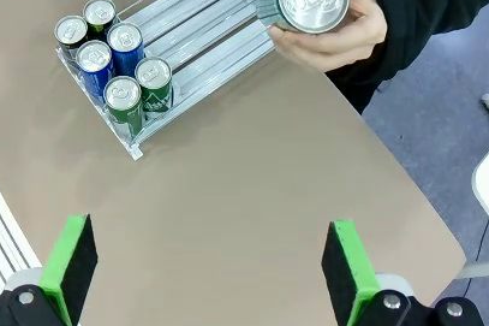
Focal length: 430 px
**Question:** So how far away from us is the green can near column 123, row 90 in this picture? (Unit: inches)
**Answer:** 23.2

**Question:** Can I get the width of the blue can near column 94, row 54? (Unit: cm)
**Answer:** 4.8

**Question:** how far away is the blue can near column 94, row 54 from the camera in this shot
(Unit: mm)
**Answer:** 607

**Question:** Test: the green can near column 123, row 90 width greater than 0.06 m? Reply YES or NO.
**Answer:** NO

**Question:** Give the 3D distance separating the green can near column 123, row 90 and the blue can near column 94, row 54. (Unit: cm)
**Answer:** 7.2

